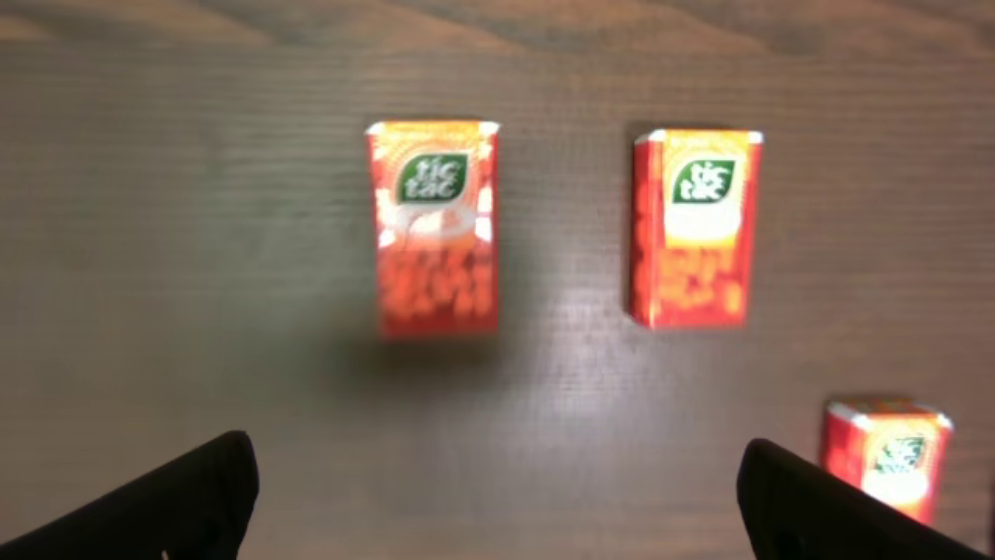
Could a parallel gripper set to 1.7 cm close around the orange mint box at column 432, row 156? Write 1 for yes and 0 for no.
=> 0
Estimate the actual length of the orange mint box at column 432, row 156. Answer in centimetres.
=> 6.6 cm
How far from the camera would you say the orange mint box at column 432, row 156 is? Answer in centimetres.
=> 15.3 cm
